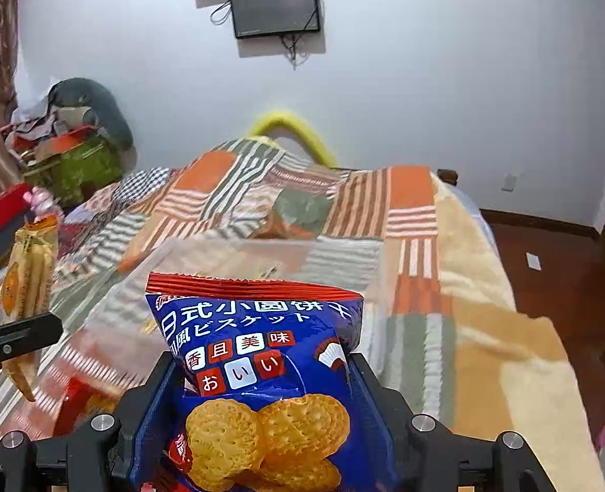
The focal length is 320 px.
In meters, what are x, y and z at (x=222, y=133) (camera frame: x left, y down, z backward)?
(0.409, -0.610, -1.624)

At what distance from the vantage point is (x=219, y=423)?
0.064 metres

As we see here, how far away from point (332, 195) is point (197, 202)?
0.310m

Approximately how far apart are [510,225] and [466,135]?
0.607 m

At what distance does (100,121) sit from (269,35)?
3.369 ft

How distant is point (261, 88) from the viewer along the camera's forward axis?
1.471 metres

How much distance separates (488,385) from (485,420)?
0.119 feet

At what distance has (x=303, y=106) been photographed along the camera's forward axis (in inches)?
59.44

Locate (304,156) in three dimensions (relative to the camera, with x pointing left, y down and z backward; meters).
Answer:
(-0.017, -0.464, -1.638)

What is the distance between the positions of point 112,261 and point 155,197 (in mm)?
224

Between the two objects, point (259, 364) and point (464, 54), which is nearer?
point (259, 364)

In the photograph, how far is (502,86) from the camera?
1268 mm

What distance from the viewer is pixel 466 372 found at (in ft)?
0.823

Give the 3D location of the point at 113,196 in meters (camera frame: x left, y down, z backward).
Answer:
(0.713, -0.207, -1.076)

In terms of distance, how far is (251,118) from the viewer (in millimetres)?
1566

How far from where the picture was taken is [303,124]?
5.105ft

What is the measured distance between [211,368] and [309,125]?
5.307ft

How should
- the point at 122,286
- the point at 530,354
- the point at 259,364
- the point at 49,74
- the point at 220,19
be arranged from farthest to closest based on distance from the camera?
the point at 49,74 > the point at 220,19 > the point at 122,286 > the point at 530,354 > the point at 259,364

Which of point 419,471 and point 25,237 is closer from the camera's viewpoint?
point 419,471

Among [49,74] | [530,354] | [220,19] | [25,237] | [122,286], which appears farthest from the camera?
[49,74]

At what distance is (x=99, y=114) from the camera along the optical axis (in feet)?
4.715

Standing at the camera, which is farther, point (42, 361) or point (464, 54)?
point (464, 54)

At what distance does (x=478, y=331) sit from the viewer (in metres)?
0.284
